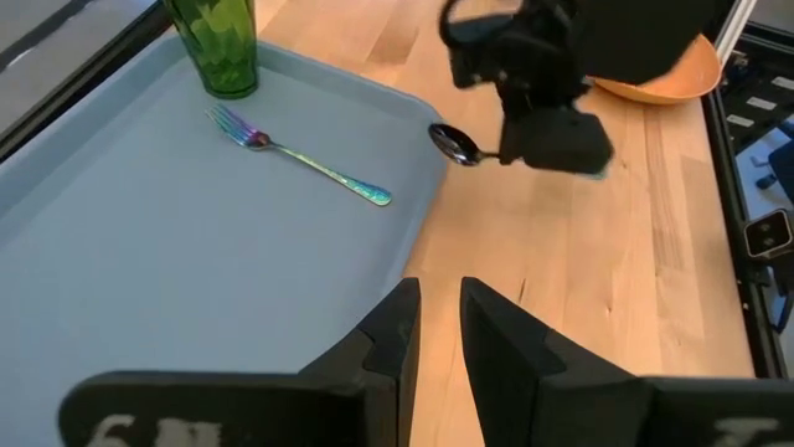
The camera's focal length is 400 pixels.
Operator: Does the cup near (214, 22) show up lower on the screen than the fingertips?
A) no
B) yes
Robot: A
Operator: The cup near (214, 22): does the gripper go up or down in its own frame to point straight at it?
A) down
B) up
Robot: B
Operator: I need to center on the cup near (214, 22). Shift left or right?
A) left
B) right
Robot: A
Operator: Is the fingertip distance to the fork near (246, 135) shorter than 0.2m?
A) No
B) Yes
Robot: A
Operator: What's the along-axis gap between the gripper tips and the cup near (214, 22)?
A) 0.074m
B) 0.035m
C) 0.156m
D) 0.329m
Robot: D
